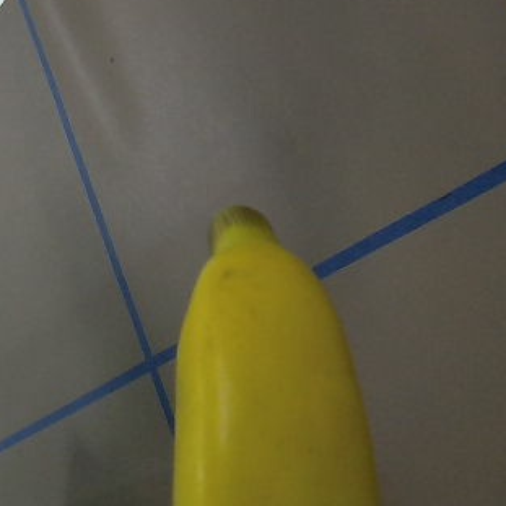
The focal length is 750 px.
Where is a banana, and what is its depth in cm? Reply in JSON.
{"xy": [274, 448], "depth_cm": 11.2}
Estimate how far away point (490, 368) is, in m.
0.425
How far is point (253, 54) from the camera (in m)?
0.539
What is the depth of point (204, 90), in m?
0.574
